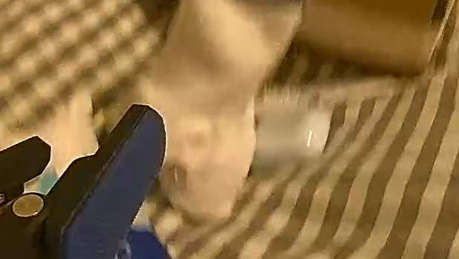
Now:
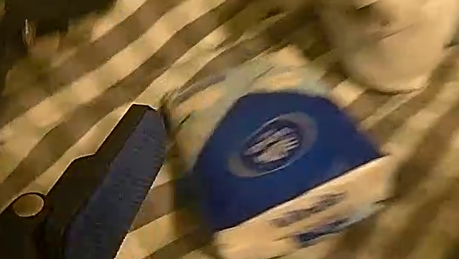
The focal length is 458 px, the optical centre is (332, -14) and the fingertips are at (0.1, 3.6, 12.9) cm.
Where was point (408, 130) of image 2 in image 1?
[209, 246]
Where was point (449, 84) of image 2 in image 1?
[243, 210]
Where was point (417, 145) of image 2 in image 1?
[214, 257]
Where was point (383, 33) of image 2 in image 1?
[185, 180]
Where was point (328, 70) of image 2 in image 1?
[159, 204]
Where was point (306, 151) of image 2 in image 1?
out of view
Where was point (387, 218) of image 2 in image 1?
out of view
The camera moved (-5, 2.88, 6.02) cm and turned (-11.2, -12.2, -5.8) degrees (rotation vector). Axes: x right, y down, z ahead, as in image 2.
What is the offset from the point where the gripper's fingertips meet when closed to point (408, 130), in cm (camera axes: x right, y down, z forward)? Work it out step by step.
Same point in image 1: (209, 246)
Lens distortion: too large to triangulate
Depth ≈ 14.7 cm
Right of the camera ≈ 2.6 cm
Down from the camera ≈ 4.8 cm
Offset = (right, down, depth) - fingertips = (2.6, 4.8, 14.7) - (0.1, 3.6, 12.9) = (2.5, 1.2, 1.8) cm
Would closing now pinch that exact spot? maybe
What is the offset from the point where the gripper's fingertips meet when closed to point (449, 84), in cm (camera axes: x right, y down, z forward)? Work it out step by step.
Same point in image 1: (243, 210)
Lens distortion: too large to triangulate
Depth ≈ 16.8 cm
Right of the camera ≈ 4.5 cm
Down from the camera ≈ 3.7 cm
Offset = (right, down, depth) - fingertips = (4.5, 3.7, 16.8) - (0.1, 3.6, 12.9) = (4.4, 0.1, 3.9) cm
Would closing now pinch that exact spot? no
